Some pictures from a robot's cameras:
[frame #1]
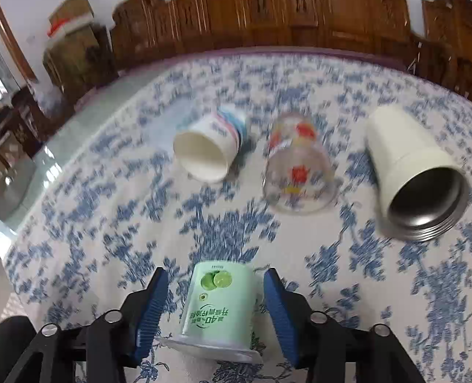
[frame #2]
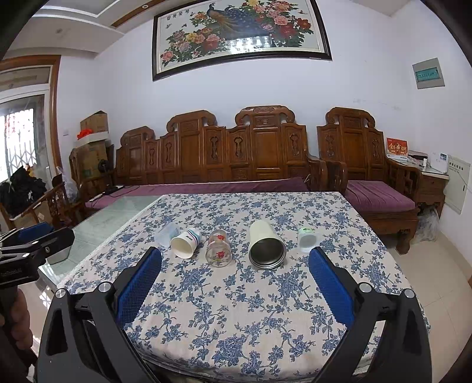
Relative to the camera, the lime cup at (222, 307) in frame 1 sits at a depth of 0.12 metres.
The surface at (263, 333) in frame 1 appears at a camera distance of 0.15 metres.
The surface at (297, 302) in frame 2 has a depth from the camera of 0.31 metres.
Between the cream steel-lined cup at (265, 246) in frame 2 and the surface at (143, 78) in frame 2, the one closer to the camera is the cream steel-lined cup at (265, 246) in frame 2.
